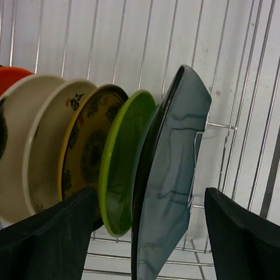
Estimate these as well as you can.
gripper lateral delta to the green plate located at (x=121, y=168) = left 1 inch
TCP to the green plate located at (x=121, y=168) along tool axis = 2 inches
